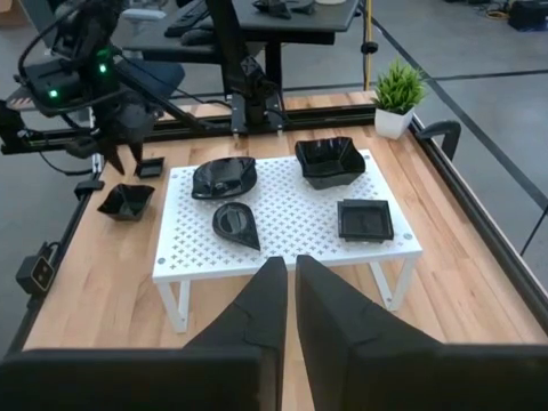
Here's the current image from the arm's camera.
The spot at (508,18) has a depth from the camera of 4005mm.
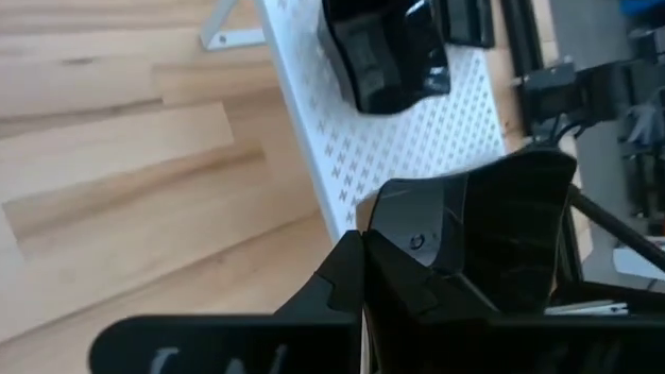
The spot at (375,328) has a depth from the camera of 86mm.
